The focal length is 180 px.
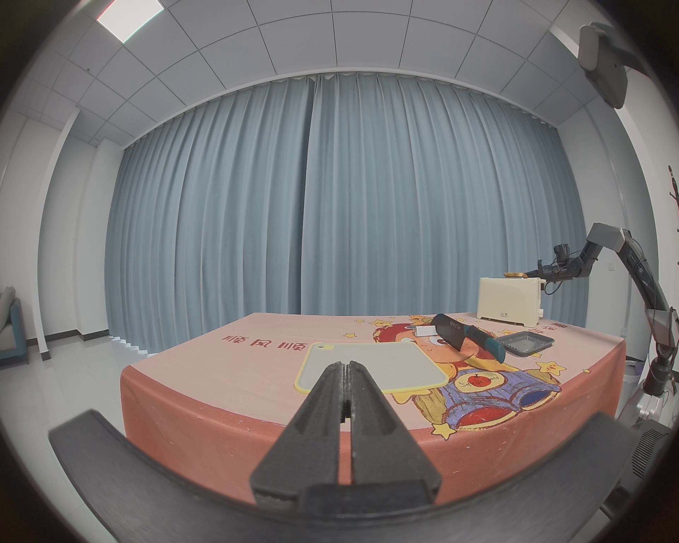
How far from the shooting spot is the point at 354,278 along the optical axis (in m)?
1.231

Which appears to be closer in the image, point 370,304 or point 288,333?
point 288,333

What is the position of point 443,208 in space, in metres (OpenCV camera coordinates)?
(0.747, -0.452, 1.181)

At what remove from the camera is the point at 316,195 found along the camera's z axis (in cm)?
122.5

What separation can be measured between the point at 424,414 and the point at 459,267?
4.216 feet

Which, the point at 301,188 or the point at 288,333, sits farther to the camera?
the point at 301,188

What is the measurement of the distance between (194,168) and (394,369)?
210.8 centimetres

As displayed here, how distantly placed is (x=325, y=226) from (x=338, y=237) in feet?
0.409

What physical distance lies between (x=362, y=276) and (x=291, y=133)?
4.147 ft

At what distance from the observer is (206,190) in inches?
50.79

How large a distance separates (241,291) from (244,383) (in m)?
1.159

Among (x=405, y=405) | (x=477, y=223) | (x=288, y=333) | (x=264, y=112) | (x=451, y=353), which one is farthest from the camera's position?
(x=264, y=112)

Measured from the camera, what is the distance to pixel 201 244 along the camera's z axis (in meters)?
1.295

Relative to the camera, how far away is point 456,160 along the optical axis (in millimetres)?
1175

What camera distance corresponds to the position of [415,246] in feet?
3.913

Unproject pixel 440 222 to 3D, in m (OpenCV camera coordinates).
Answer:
(0.720, -0.345, 1.193)

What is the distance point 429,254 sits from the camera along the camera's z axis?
1.186 metres

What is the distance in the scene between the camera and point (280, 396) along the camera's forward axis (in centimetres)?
22.7

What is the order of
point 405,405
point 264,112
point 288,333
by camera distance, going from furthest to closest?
1. point 264,112
2. point 288,333
3. point 405,405

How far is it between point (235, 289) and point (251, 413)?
1309 mm

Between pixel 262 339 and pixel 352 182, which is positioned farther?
pixel 352 182

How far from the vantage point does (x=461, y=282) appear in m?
1.192

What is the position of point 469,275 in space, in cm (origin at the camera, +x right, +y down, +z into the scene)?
(93.5, 3.0, 116.2)
